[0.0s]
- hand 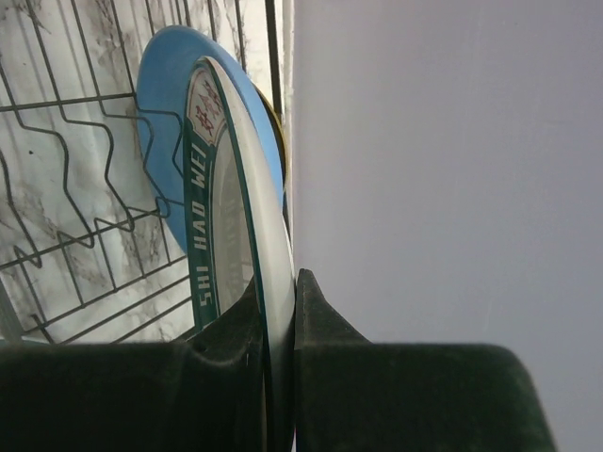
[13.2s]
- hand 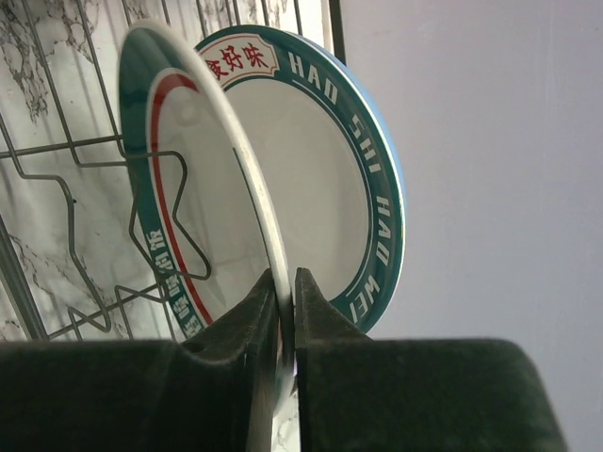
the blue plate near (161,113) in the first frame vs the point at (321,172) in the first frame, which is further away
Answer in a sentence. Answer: Of the blue plate near (161,113) in the first frame and the point at (321,172) in the first frame, the more remote from the camera is the point at (321,172) in the first frame.
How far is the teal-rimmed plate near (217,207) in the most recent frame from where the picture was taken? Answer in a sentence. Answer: The z-distance from the camera to the teal-rimmed plate near (217,207) in the most recent frame is 0.202 m.
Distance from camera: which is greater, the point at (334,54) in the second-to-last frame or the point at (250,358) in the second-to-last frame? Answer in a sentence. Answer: Of the pair the point at (334,54) in the second-to-last frame and the point at (250,358) in the second-to-last frame, the one farther out is the point at (334,54) in the second-to-last frame.
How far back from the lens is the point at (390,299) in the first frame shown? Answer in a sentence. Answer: Seen from the camera, the point at (390,299) in the first frame shown lies at a depth of 0.525 m.
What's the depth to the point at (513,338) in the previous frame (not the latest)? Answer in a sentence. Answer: The point at (513,338) in the previous frame (not the latest) is at a depth of 0.433 m.
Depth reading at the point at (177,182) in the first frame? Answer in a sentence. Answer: Looking through the camera, the point at (177,182) in the first frame is about 0.342 m away.
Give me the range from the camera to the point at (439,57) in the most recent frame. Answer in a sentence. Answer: Seen from the camera, the point at (439,57) in the most recent frame lies at a depth of 0.404 m.
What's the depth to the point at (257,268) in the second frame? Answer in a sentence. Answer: The picture puts the point at (257,268) in the second frame at a depth of 0.185 m.
